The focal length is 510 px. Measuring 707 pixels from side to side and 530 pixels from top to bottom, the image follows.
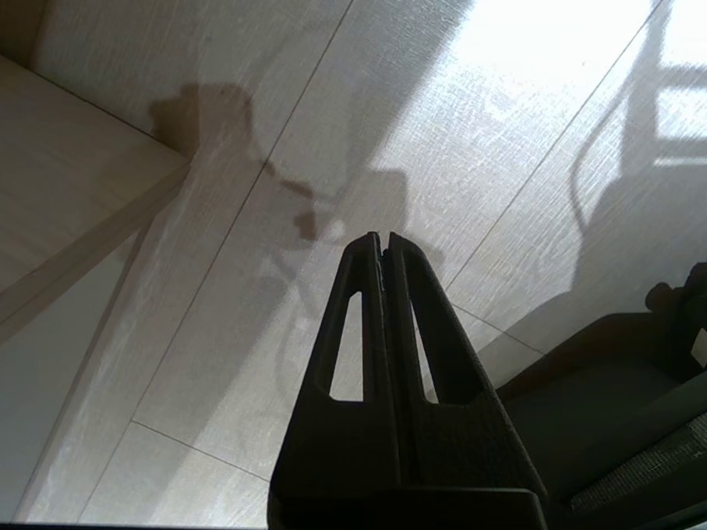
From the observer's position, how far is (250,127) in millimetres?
410

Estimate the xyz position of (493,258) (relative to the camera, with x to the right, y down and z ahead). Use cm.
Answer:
(12.7, -0.6, 46.3)

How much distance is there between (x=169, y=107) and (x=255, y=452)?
37.2cm

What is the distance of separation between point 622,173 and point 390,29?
229mm

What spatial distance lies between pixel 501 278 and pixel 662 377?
0.163m

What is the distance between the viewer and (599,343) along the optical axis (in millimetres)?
503

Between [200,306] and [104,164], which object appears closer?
[104,164]

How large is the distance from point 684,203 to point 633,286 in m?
0.084

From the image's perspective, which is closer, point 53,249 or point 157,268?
point 53,249

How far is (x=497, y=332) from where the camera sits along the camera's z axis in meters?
0.496

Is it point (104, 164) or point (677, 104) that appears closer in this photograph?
point (104, 164)

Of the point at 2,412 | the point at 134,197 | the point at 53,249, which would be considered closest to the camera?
the point at 53,249

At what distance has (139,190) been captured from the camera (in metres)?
0.311

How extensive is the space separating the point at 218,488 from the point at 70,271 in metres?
0.418

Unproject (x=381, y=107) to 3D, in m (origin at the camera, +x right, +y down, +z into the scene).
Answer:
(0.022, -0.126, 0.406)

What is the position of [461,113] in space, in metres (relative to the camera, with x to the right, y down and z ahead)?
(0.087, -0.122, 0.410)

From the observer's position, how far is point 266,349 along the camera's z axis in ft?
1.636

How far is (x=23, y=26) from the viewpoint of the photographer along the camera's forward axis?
1.223 ft

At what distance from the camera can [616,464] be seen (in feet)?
1.024

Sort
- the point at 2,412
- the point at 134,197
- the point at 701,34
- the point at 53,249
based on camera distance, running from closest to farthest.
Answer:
1. the point at 53,249
2. the point at 134,197
3. the point at 701,34
4. the point at 2,412

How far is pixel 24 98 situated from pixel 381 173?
0.867ft

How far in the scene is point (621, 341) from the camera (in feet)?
1.649

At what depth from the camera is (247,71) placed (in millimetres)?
392
